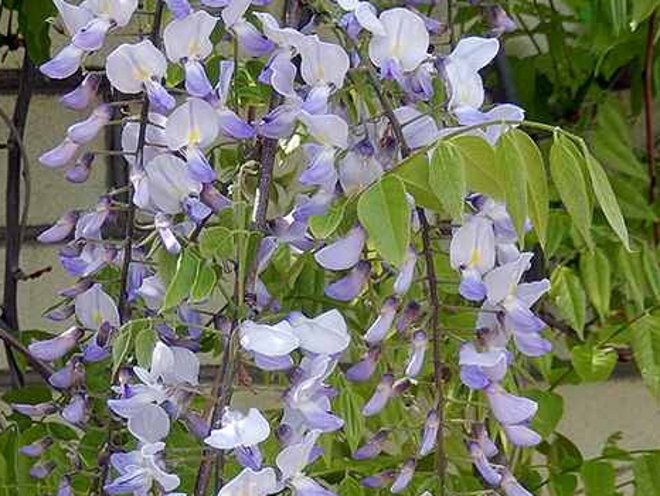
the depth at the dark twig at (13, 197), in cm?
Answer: 107.0 centimetres.
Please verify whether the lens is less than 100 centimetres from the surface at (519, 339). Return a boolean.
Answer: True
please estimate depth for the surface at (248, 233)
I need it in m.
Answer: 0.717 metres.
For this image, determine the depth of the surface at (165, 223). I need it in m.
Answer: 0.709 metres.
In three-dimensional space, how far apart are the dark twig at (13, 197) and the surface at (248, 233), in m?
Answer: 0.384 metres.
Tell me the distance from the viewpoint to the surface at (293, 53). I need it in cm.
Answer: 71.7 centimetres.
